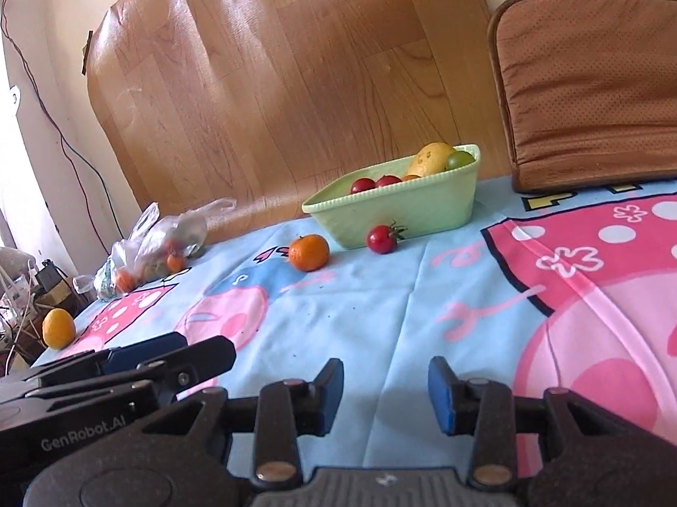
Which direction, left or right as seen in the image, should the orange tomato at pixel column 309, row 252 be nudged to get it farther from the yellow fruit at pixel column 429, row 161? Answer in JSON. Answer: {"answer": "left"}
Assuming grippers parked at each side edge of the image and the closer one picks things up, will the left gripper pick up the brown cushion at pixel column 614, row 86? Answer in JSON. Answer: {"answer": "no"}
